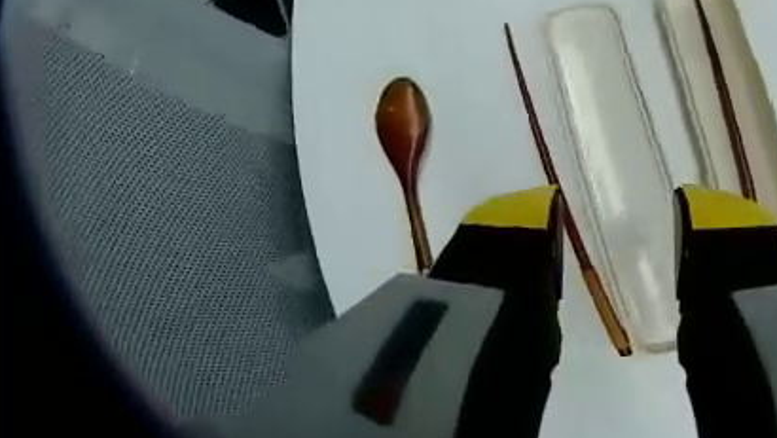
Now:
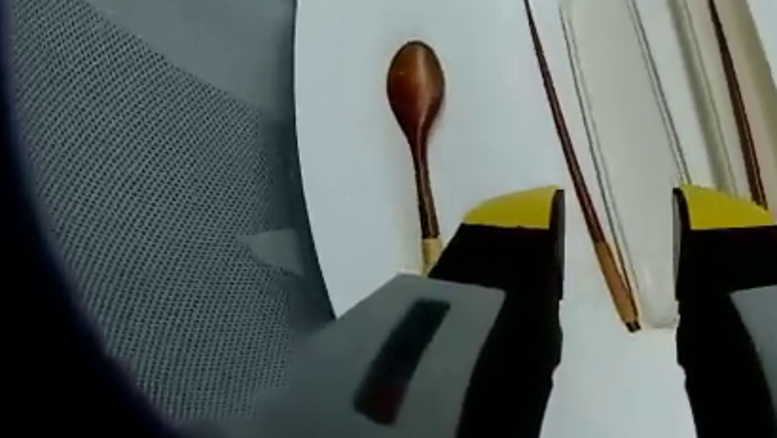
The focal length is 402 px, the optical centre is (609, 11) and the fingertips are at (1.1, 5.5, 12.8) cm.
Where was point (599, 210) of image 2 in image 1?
[586, 235]
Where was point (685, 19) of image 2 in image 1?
[671, 32]
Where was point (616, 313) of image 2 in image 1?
[608, 338]
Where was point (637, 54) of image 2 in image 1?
[621, 72]
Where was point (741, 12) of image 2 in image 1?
[732, 19]
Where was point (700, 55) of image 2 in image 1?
[688, 70]
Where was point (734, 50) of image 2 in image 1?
[725, 60]
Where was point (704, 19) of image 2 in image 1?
[692, 30]
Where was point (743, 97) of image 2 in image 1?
[736, 110]
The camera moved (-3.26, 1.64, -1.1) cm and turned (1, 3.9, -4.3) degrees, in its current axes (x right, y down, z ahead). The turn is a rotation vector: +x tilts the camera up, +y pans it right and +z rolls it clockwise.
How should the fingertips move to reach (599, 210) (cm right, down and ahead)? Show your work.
Same point in image 1: (586, 235)
Lens distortion: too large to triangulate
Depth: about 22.0 cm
Right of the camera: about -0.6 cm
Down from the camera: about 11.9 cm
Offset = (right, down, depth) - fingertips = (-0.6, 11.9, 22.0) - (1.1, 5.5, 12.8) = (-1.7, 6.4, 9.2) cm
Between the fingers? no
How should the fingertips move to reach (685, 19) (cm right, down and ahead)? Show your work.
Same point in image 1: (671, 32)
Lens distortion: small
Without the rotation = (671, 32) rotated by (-1, -3.9, 4.3) degrees = (641, 42)
Shift in x = 641 - 685 = -44 px
Pixels from centre = 641 - 609 = 32 px
Depth = (focal length * move right - pixels from centre * move ahead) / shift = (402 * (-3.26) - 32 * (-1.1)) / (-44) = (-1310.52 - (-35.2)) / (-44) = -1275.32 / (-44) = 29.0 cm
Right of the camera = (x - centre x) * depth / focal length = (685 - 609) * 29.0 / 402 = 5.5 cm
Down from the camera = (y - centre y) * depth / focal length = (19 - 11) * 29.0 / 402 = 0.6 cm
Offset = (right, down, depth) - fingertips = (5.5, 0.6, 29.0) - (1.1, 5.5, 12.8) = (4.4, -4.9, 16.2) cm
Between the fingers? no
